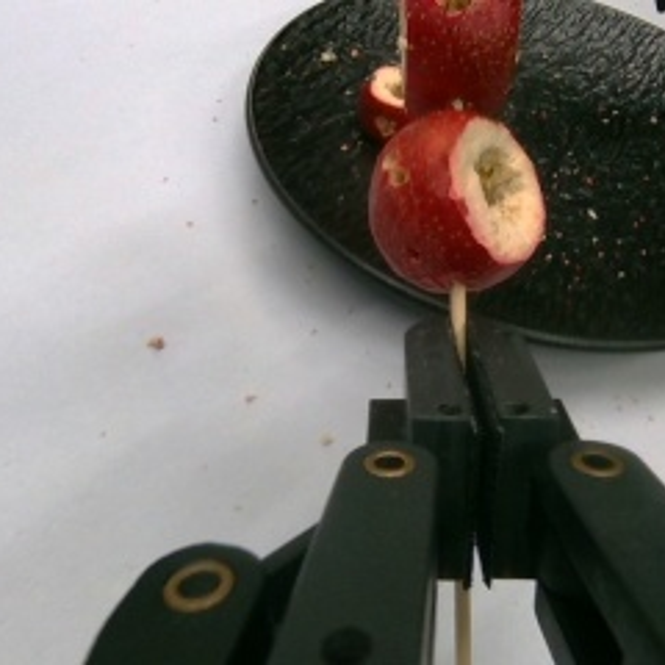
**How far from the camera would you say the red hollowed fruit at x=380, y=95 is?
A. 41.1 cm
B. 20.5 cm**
B

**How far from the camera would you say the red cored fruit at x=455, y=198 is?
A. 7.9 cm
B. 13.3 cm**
A

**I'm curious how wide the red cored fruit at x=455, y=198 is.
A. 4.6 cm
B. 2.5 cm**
B

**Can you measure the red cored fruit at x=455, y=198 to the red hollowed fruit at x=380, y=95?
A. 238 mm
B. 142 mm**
B

